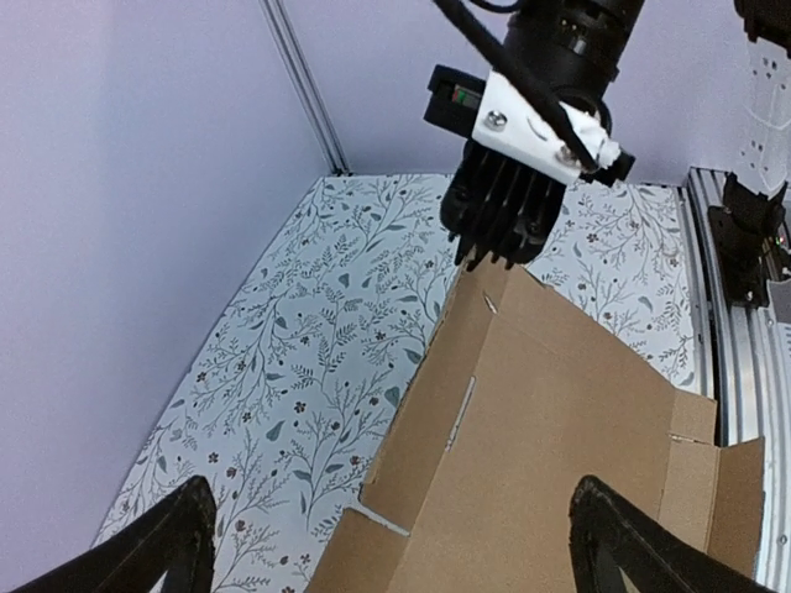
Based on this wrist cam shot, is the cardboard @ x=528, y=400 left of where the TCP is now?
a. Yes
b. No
b
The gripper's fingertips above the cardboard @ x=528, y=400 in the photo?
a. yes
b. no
b
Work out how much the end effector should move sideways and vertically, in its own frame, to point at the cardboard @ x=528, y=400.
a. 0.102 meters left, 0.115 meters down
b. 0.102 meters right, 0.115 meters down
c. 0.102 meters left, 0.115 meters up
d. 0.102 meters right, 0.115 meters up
b
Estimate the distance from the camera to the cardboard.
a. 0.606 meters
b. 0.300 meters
b
